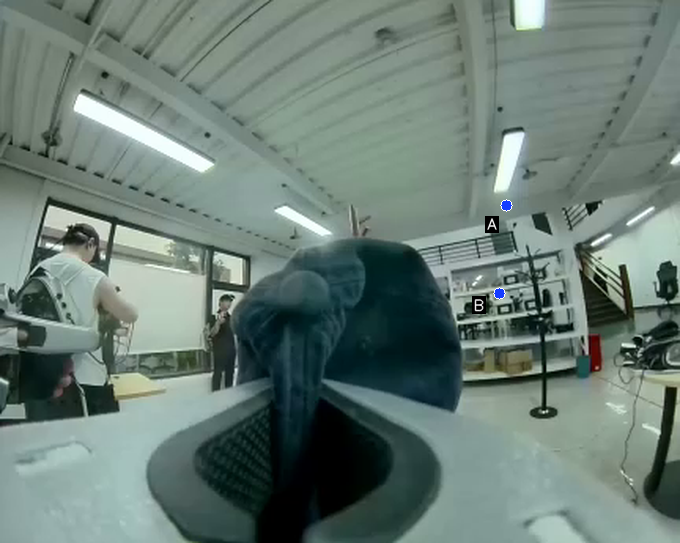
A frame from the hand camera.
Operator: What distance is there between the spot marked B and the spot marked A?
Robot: 141 centimetres
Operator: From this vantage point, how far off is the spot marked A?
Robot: 346 centimetres
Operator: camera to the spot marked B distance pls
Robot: 334 centimetres
